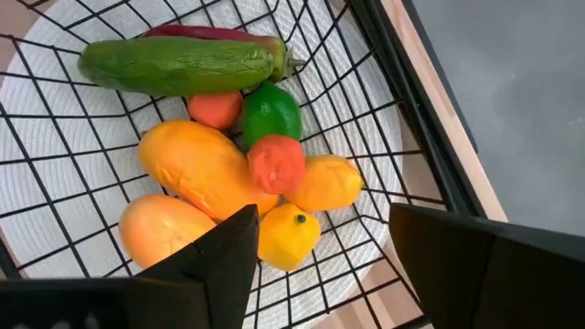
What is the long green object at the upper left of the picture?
A cucumber

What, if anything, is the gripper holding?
The gripper is open and does not appear to be holding anything.

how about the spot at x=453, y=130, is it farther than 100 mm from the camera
Yes.

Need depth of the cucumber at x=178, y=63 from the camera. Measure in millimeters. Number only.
206

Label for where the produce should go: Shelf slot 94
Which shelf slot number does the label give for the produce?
The label gives shelf slot 94.

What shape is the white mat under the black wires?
Round, like a disc

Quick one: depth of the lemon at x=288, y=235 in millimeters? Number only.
216

